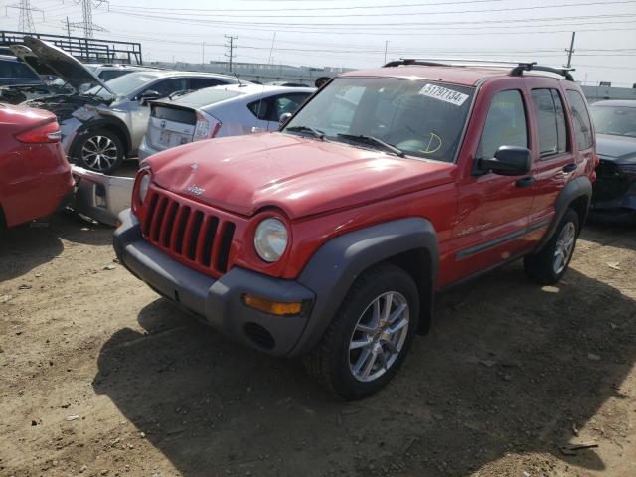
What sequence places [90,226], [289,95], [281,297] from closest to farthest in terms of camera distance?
[281,297] → [90,226] → [289,95]

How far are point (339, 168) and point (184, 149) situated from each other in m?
1.19

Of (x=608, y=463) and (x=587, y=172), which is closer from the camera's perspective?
(x=608, y=463)

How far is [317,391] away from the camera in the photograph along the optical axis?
3.14m

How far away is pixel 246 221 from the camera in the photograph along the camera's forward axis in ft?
8.75

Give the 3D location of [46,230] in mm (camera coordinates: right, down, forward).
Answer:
(-2946, -92, 5648)

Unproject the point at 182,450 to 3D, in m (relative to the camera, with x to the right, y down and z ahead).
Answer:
(-0.67, 1.05, 2.59)

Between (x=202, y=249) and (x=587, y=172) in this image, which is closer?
(x=202, y=249)

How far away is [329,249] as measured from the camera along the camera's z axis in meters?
2.57

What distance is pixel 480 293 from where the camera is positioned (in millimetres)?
4785

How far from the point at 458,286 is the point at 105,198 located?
150 inches

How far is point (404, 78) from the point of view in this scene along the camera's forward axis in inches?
153

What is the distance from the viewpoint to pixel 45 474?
7.88ft

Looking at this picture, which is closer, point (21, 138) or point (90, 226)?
point (21, 138)

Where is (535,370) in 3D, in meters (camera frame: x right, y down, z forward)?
(1.49, 0.90, 3.58)

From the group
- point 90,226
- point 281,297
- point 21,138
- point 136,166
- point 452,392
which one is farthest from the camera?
point 136,166

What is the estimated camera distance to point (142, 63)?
88.9ft

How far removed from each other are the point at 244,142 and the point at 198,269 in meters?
1.17

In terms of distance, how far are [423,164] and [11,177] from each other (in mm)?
3631

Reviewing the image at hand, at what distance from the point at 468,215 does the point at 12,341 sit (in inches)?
123

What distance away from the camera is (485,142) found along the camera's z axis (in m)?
3.55

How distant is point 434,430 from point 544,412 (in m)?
0.75

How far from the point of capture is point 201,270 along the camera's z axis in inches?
114
